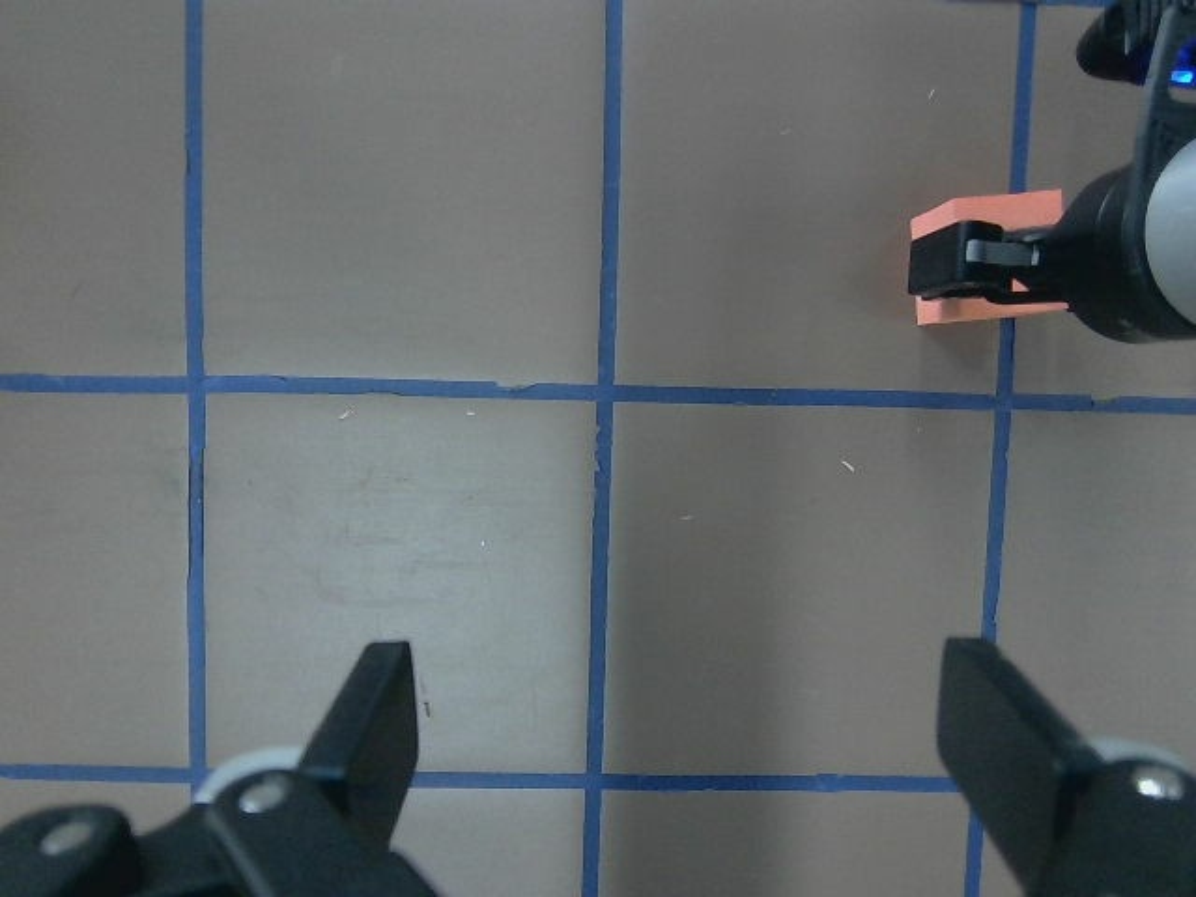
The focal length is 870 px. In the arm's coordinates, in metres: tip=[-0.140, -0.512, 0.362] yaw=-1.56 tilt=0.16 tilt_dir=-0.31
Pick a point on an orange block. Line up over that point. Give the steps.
Orange block: at (1011, 210)
Where the gripper would land: (616, 479)
Offset right in the picture ≈ 0.207 m
Offset up in the picture ≈ 0.144 m
Picture right, in the arm's axes = (cos(yaw), sin(yaw)) = (cos(-1.56), sin(-1.56)) = (0.011, -1.000)
Picture up, in the arm's axes = (-sin(yaw), cos(yaw)) = (1.000, 0.011)
Move = offset right · picture right + offset up · picture up = 0.207 · (0.011, -1.000) + 0.144 · (1.000, 0.011) = (0.146, -0.205) m
New position = tip + move = (-0.140, -0.512) + (0.146, -0.205) = (0.006, -0.717) m
Distance to move = √(0.146² + (-0.205)²) = 0.252 m
Lined up before the move (within 0.02 m)? 0.252 ≥ 0.02, so no
